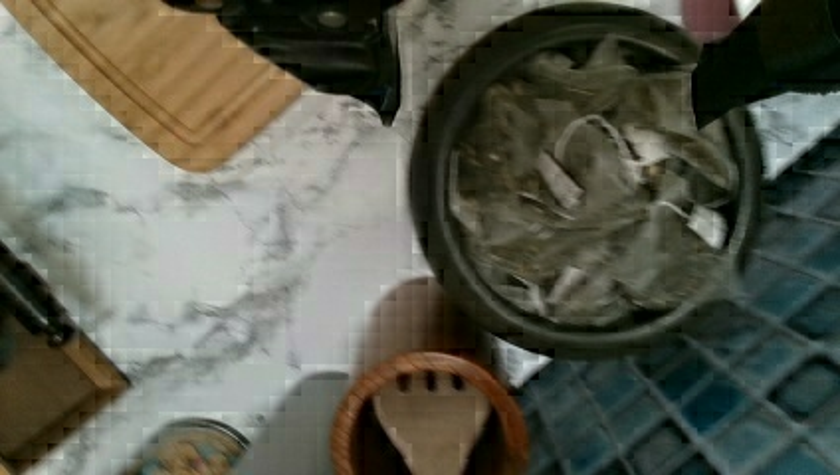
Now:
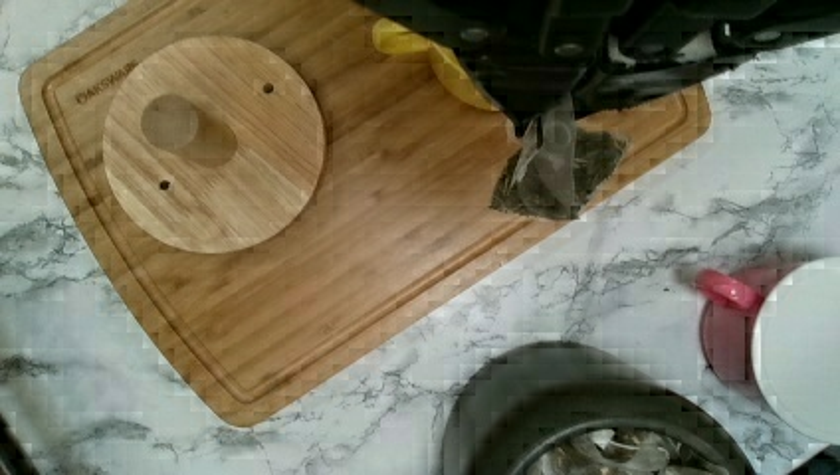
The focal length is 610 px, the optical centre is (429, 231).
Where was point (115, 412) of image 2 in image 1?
[68, 180]
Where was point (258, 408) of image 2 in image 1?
[210, 155]
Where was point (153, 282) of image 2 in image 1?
[70, 23]
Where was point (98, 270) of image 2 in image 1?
[13, 25]
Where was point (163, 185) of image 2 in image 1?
out of view
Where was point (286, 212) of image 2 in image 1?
out of view
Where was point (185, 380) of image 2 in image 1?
[129, 130]
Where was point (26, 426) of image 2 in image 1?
out of view
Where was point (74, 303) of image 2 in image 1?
[0, 70]
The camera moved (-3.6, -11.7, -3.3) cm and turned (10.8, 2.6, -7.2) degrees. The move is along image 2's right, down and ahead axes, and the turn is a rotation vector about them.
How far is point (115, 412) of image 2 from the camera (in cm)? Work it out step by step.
In image 1: (68, 180)
Lens distortion: small
Corrected for the turn = (68, 180) rotated by (-10.8, -2.6, 7.2) degrees = (34, 247)
Parallax in y = 247 - 412 = -165 px
Pixels from centre = 247 - 231 = 16 px
Depth = (focal length * move down - pixels from centre * move ahead) / parallax = (610 * (-11.7) - 16 * (-3.3)) / (-165) = (-7137 - (-52.8)) / (-165) = -7084.2 / (-165) = 42.9 cm
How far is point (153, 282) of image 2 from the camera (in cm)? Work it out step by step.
In image 1: (70, 23)
Lens distortion: small
Corrected for the turn = (70, 23) rotated by (-10.8, -2.6, 7.2) degrees = (73, 98)
Parallax in y = 98 - 282 = -184 px
Pixels from centre = 98 - 231 = -133 px
Depth = (focal length * move down - pixels from centre * move ahead) / parallax = (610 * (-11.7) - (-133) * (-3.3)) / (-184) = (-7137 - 438.9) / (-184) = -7575.9 / (-184) = 41.2 cm
